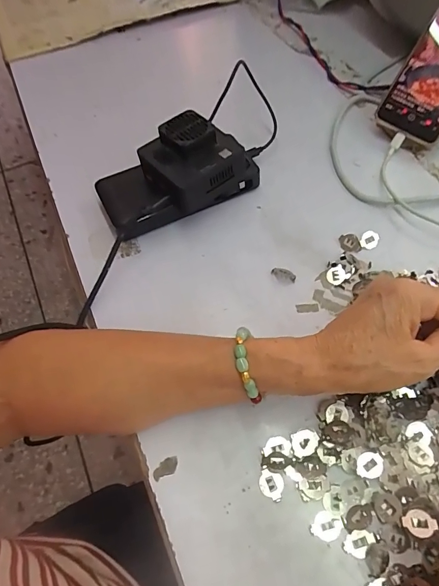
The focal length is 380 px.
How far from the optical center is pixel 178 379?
0.827 ft

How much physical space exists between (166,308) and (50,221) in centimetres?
146.2

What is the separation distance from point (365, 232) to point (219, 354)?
20.2 centimetres

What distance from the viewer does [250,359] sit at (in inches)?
9.52

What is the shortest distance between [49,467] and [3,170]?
1541 millimetres

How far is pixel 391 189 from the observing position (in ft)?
1.282

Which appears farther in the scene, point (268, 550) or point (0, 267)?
point (0, 267)

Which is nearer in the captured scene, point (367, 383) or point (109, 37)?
point (367, 383)

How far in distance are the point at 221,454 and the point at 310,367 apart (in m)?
0.097

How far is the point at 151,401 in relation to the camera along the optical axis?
0.842 ft

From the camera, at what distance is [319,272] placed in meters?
0.347

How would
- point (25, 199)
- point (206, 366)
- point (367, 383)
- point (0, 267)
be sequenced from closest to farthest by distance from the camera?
point (367, 383), point (206, 366), point (0, 267), point (25, 199)

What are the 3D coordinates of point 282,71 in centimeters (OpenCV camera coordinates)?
(9.4, -32.0, 57.7)

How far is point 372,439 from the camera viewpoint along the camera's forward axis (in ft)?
0.852

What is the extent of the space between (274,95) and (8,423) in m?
0.543

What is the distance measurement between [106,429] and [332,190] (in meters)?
0.317

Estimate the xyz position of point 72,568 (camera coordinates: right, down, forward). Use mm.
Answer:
(-126, 238, 324)

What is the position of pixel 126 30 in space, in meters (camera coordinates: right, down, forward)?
(-0.141, -0.403, 0.636)

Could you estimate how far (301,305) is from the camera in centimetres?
33.0

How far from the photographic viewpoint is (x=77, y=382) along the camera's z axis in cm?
26.1

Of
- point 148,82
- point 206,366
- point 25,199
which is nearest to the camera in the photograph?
point 206,366

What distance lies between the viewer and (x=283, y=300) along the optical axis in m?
0.336

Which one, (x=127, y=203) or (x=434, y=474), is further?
(x=127, y=203)
